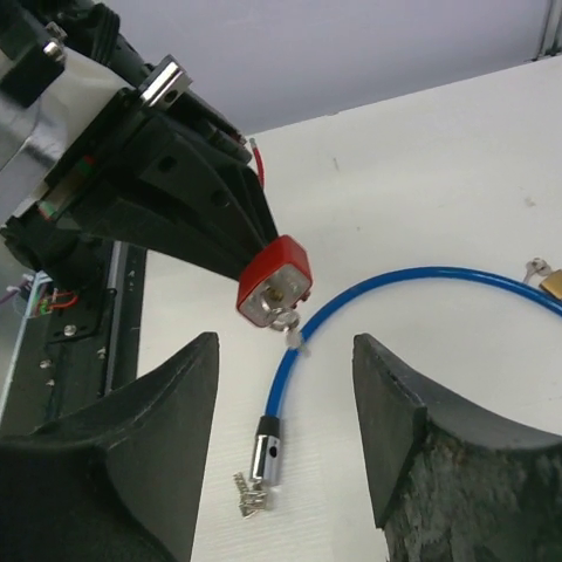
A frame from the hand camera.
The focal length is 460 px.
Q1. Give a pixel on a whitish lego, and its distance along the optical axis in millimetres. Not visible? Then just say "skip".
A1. skip

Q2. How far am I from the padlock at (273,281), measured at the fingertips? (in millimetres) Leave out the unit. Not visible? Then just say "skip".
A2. 47

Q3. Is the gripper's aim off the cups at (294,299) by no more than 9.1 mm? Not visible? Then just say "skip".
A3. skip

